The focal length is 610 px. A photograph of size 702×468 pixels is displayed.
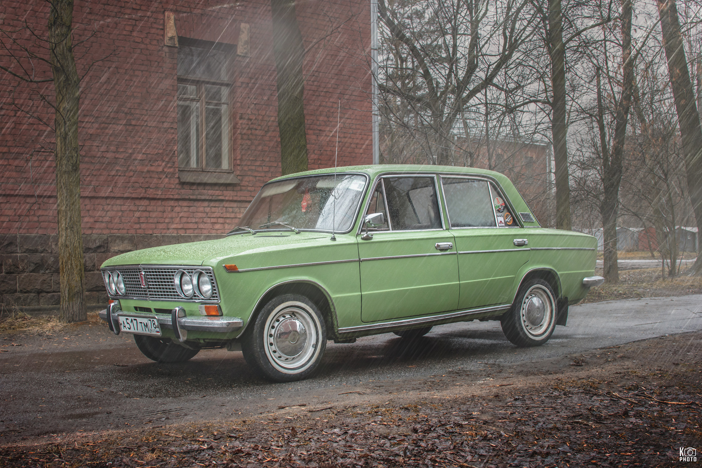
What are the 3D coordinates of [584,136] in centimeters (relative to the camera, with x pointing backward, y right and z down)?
(-1611, 620, -258)

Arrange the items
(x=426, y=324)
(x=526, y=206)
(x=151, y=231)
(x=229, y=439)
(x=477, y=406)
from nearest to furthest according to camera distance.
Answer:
1. (x=229, y=439)
2. (x=477, y=406)
3. (x=426, y=324)
4. (x=526, y=206)
5. (x=151, y=231)

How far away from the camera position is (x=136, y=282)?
5160 millimetres

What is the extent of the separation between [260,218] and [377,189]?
119cm

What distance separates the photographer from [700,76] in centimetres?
1817

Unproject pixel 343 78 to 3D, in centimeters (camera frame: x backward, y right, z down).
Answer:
(-1272, -16, -326)

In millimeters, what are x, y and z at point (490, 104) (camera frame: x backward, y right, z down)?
(-11641, 2672, -2497)

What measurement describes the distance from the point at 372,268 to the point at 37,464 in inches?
121

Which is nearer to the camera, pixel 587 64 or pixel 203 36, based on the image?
pixel 203 36

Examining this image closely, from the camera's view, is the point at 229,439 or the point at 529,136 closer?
the point at 229,439

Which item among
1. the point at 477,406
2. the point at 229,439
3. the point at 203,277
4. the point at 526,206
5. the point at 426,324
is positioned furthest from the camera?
the point at 526,206

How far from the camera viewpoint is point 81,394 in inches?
180

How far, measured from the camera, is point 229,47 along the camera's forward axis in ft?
38.1

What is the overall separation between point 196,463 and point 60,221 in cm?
639

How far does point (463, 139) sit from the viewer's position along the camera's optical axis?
526 inches

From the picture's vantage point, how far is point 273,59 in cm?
1193

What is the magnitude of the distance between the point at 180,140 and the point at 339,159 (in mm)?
3304

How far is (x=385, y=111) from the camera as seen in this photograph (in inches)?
503

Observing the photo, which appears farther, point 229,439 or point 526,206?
point 526,206

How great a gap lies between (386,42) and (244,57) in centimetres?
469

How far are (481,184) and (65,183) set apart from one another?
5.51 meters

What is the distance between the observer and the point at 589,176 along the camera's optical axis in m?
15.9

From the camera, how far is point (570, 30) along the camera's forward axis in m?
12.2
